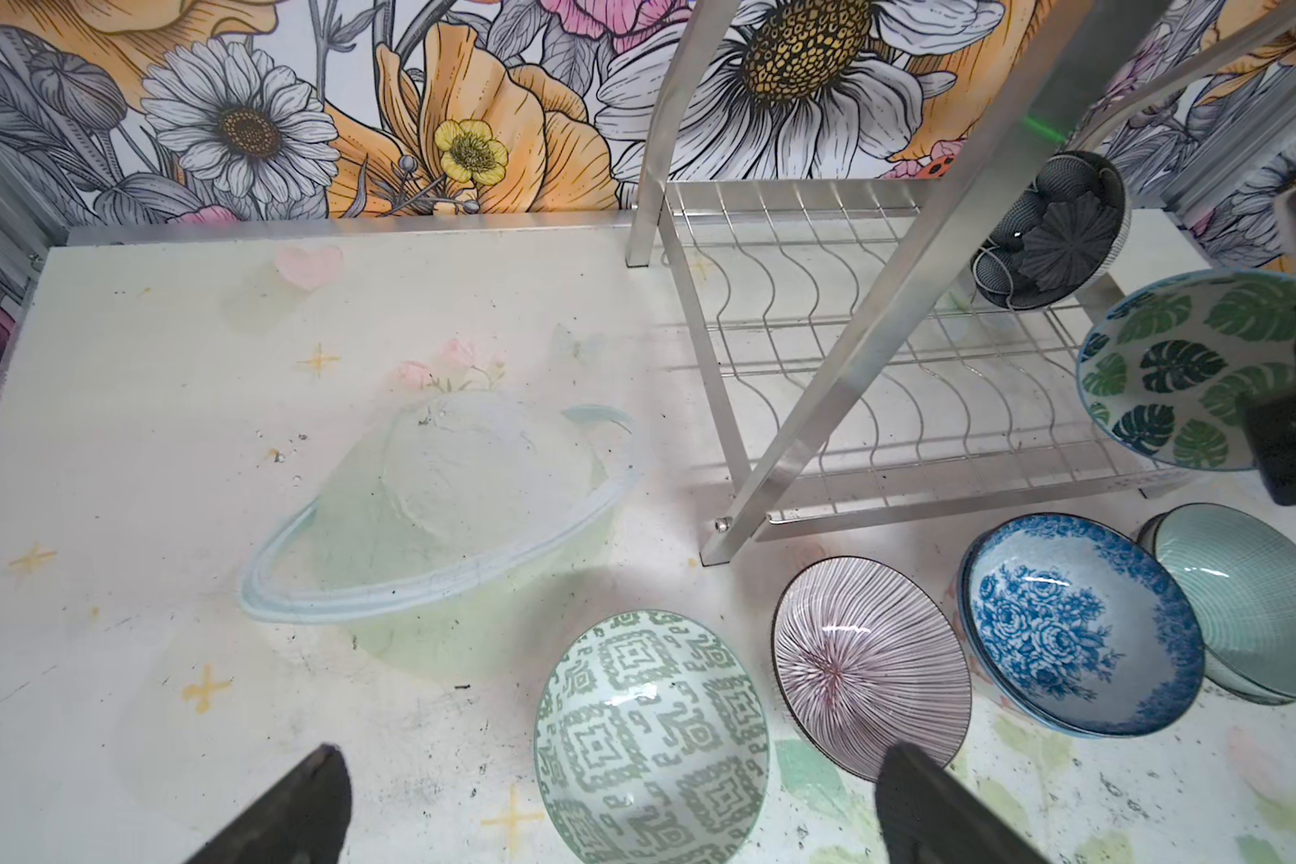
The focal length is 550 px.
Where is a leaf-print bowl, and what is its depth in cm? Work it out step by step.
Location: (1186, 350)
Endpoints: (1189, 274), (1189, 467)
Span in pixels = 467 − 274 = 193 px
True span ≈ 11.3 cm
Depth = focal length × true span ÷ span in pixels = 550 × 11.3 ÷ 193 = 32.2 cm
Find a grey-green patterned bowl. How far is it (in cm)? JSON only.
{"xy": [650, 728], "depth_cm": 31.8}
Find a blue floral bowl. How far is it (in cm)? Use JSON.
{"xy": [1078, 617], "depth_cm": 34.9}
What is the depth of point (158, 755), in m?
0.292
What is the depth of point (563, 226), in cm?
52.0
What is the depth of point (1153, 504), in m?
0.444
